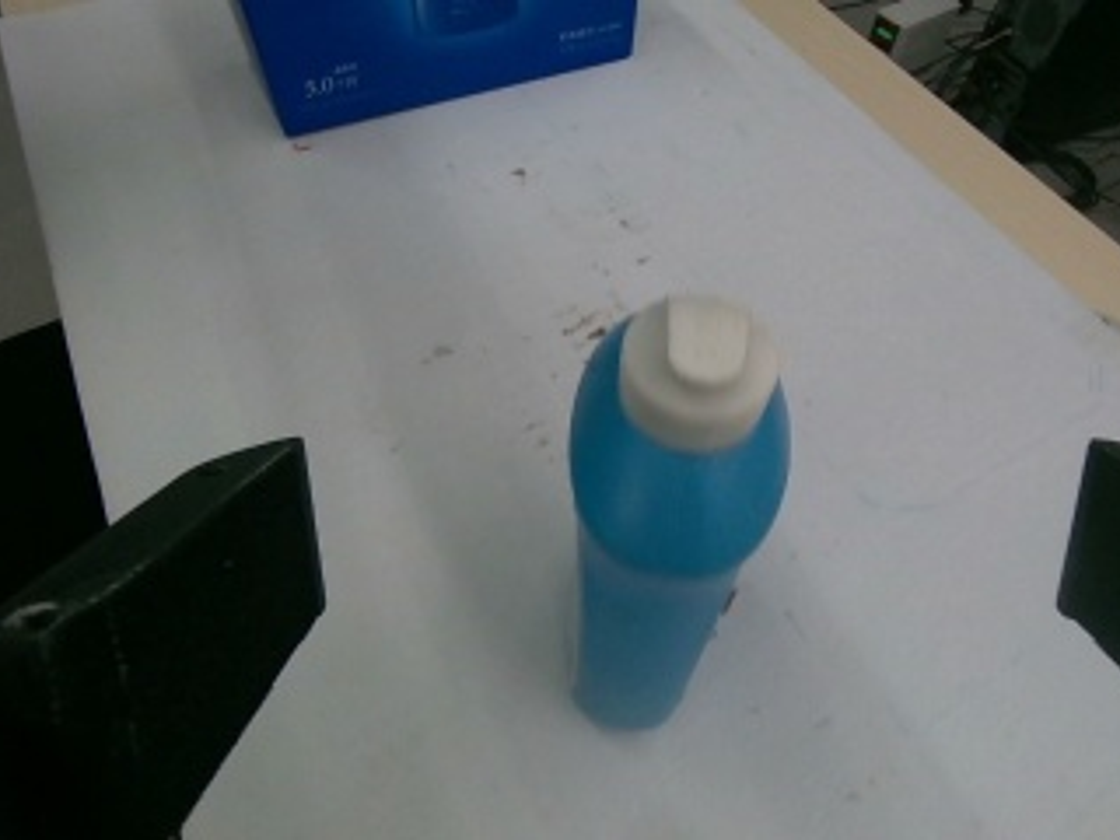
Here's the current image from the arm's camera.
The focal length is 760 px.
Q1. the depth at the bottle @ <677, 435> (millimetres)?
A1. ~152 millimetres

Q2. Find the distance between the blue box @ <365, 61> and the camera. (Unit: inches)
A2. ~17.9 inches

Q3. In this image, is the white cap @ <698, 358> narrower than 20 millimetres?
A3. nope

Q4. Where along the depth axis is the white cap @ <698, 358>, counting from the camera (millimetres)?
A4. ~147 millimetres

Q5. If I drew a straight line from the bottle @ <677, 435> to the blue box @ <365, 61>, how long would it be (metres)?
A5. ~0.408 metres

